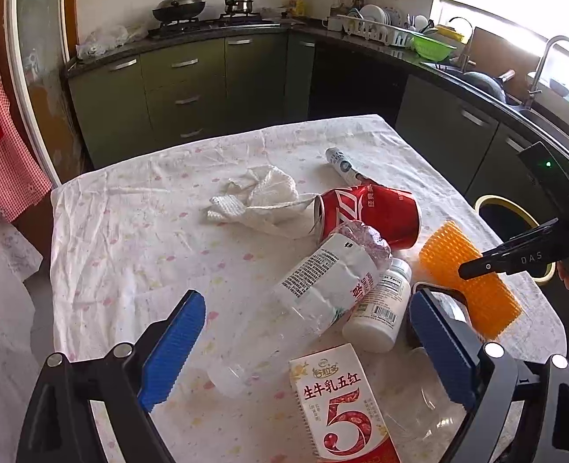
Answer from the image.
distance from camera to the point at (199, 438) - 164 mm
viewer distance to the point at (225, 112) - 1488 mm
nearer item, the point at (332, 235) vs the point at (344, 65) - the point at (332, 235)
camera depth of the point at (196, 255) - 286 mm
